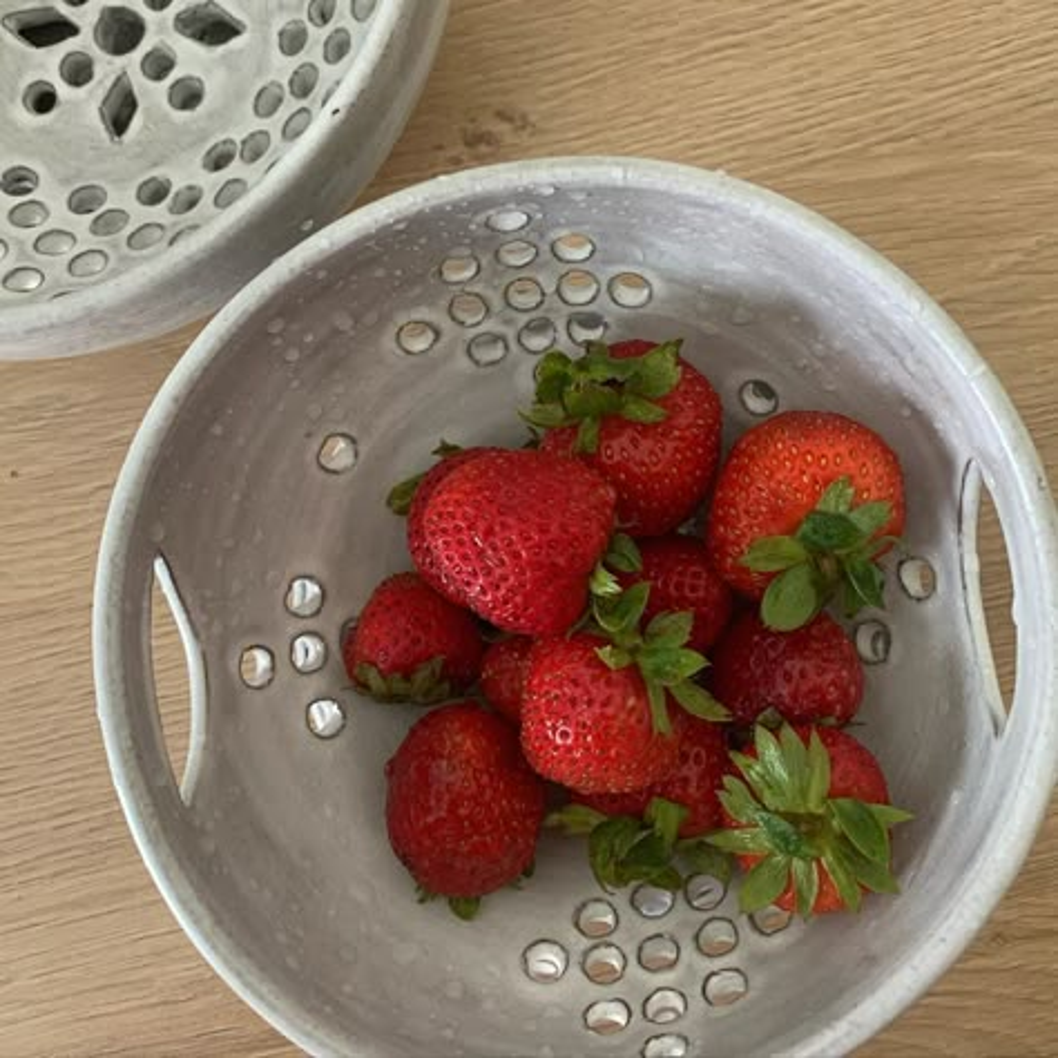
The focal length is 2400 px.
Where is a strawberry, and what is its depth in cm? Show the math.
Position in the image: (463, 804)
Endpoints: (456, 704), (472, 916)
Apparent size = sqrt((472 - 456)^2 + (916 - 704)^2) = 213 px
True size ≈ 4.8 cm
Depth = focal length * true size / apparent size = 2400 * 4.8 / 213 = 54.1 cm
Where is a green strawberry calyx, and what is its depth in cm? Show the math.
Position in the image: (802, 826)
Endpoints: (731, 755), (898, 891)
Apparent size = sqrt((898 - 731)^2 + (891 - 755)^2) = 215 px
True size ≈ 4.6 cm
Depth = focal length * true size / apparent size = 2400 * 4.6 / 215 = 51.3 cm
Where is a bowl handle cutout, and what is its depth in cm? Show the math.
Position in the image: (987, 594)
Endpoints: (972, 460), (1001, 733)
Apparent size = sqrt((1001 - 972)^2 + (733 - 460)^2) = 275 px
True size ≈ 6.4 cm
Depth = focal length * true size / apparent size = 2400 * 6.4 / 275 = 55.9 cm
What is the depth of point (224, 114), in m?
0.596
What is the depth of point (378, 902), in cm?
55.6
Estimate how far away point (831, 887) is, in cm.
52.5
